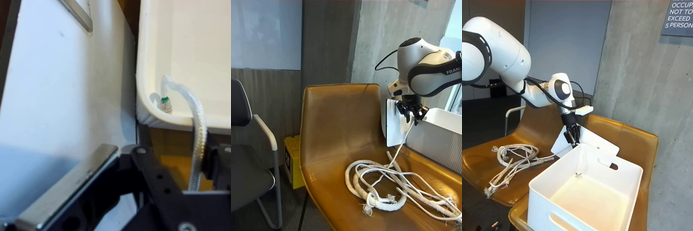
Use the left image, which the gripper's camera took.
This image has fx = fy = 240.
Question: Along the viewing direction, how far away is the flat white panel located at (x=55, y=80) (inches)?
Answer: Looks like 5.4 in.

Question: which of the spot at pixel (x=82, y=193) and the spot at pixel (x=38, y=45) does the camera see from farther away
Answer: The spot at pixel (x=38, y=45) is further.

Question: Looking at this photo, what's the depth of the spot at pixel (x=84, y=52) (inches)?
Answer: Its depth is about 6.9 in.

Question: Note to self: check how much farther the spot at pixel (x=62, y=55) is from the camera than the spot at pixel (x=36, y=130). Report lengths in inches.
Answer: I'd say 1.2 in.

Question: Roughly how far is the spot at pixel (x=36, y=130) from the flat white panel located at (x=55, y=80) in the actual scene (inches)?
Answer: roughly 1.3 in

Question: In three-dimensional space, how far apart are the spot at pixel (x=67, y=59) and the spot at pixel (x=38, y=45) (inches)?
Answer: approx 1.1 in

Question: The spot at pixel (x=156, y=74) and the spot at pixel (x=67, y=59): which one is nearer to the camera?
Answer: the spot at pixel (x=67, y=59)

